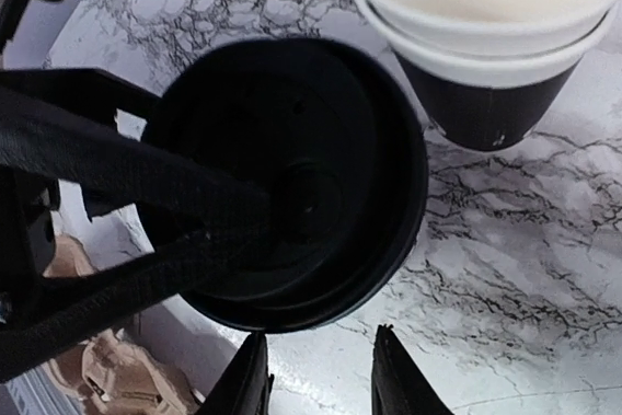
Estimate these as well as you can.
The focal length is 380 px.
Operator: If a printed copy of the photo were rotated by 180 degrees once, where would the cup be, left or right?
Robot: left
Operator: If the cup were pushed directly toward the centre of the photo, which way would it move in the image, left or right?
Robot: left
